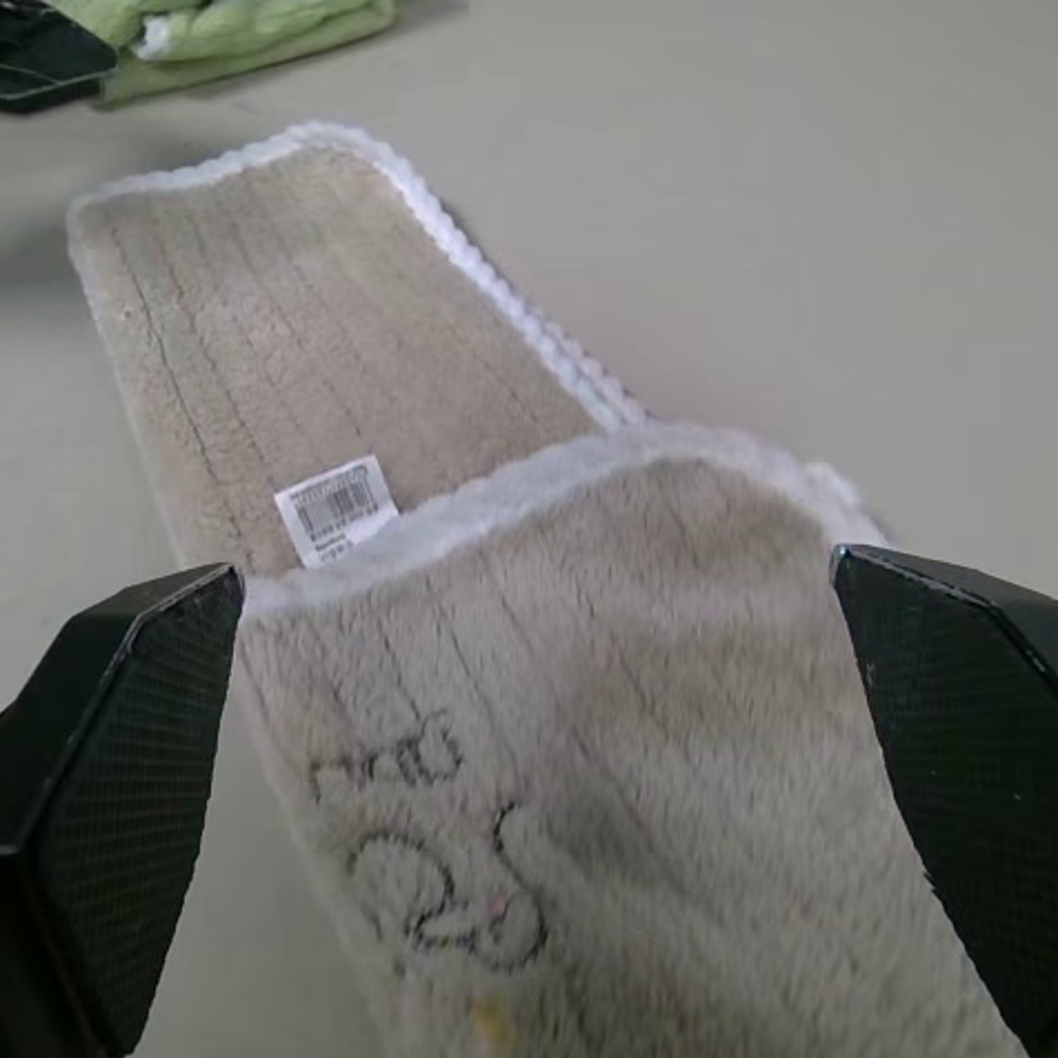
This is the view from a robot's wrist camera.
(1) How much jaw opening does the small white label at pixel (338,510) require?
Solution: 0.024 m
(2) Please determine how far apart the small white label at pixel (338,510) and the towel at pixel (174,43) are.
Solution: 0.258 m
